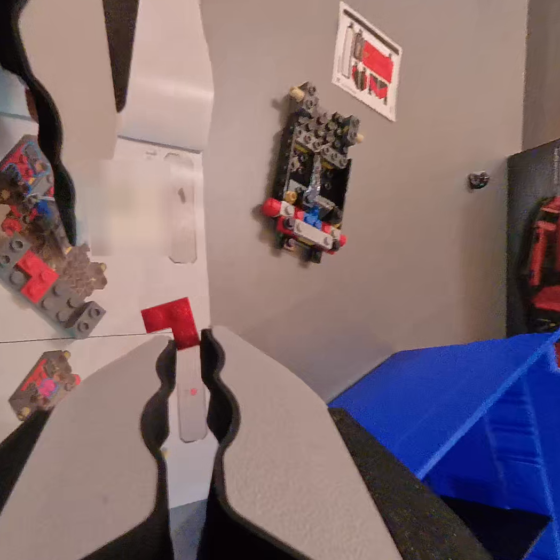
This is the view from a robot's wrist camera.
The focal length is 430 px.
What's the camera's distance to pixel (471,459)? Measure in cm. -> 34.3
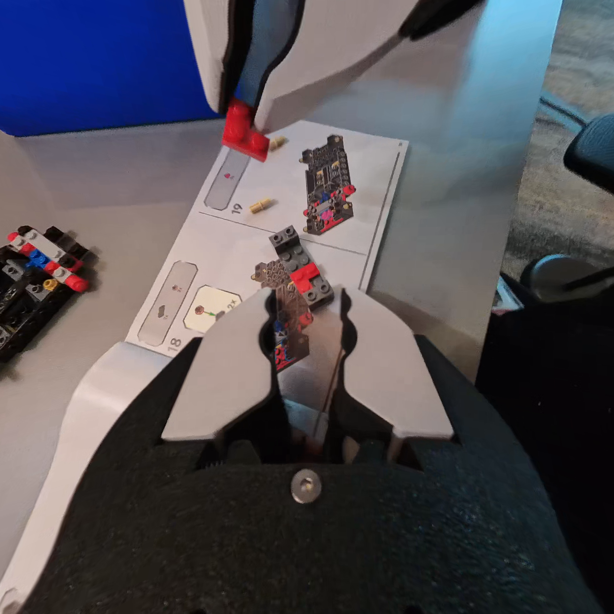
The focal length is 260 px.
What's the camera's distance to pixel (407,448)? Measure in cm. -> 6.2
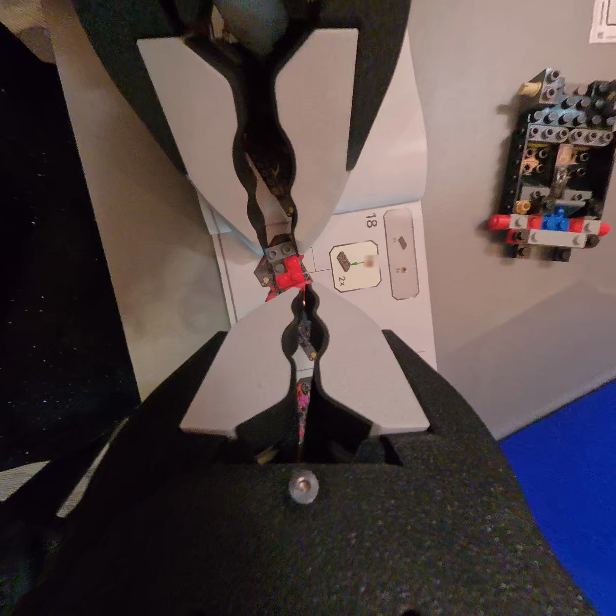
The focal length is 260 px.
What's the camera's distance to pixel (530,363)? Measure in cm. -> 17.1
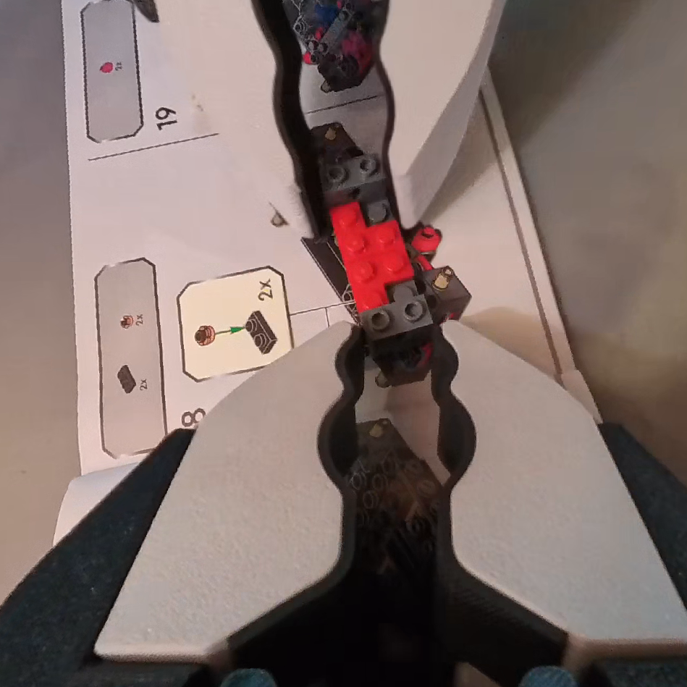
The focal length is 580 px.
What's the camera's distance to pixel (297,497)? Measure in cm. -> 8.2
